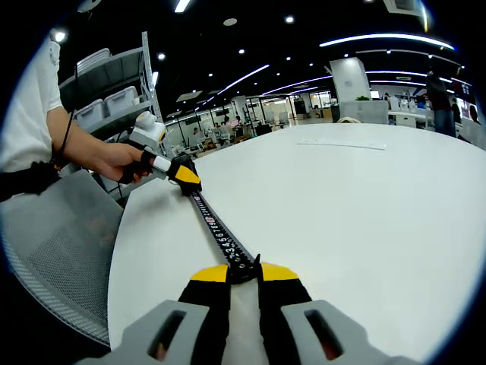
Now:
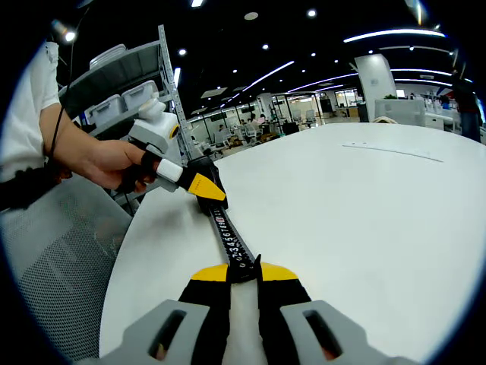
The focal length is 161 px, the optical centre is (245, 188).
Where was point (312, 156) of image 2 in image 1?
[269, 153]
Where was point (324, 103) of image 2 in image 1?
[298, 104]
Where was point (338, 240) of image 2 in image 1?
[271, 198]
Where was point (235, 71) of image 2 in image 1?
[210, 74]
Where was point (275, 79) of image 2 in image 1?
[249, 82]
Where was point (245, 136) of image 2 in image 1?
[219, 139]
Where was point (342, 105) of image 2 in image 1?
[316, 106]
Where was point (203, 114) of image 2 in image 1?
[178, 117]
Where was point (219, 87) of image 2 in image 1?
[194, 91]
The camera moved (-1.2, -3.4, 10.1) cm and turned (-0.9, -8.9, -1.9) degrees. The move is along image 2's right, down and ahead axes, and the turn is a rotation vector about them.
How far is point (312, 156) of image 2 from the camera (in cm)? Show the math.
Match in image 1: (269, 153)
Lens distortion: too large to triangulate
Estimated depth ≈ 36.9 cm
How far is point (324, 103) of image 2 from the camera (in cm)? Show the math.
Match in image 1: (298, 104)
Lens distortion: too large to triangulate
Estimated depth ≈ 469.8 cm
